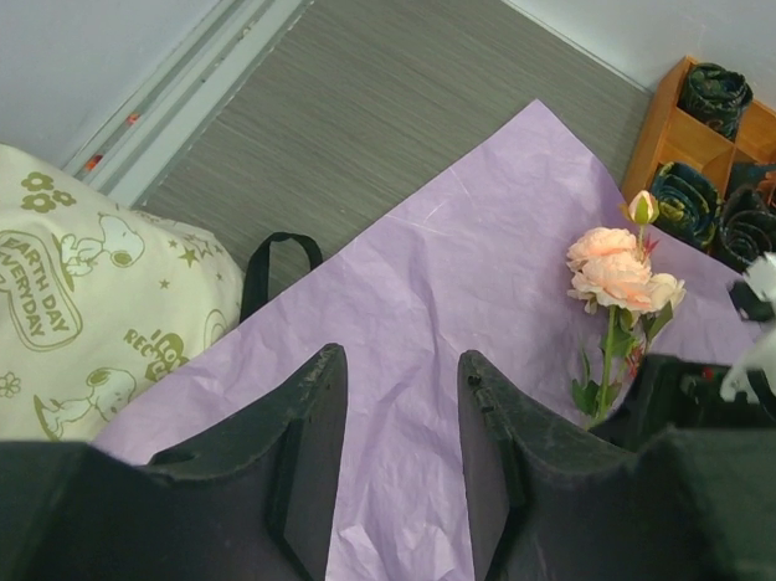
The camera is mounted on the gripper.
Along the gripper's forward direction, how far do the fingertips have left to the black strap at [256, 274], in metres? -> 0.192
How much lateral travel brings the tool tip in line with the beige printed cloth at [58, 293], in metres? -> 0.195 left
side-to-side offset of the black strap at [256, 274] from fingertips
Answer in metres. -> 0.113 left
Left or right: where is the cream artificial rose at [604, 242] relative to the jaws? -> right
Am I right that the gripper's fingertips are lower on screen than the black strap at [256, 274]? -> yes
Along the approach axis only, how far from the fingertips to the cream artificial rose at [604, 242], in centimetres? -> 27.4
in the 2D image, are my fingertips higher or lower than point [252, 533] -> higher
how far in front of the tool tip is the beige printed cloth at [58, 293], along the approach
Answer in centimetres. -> 11.2
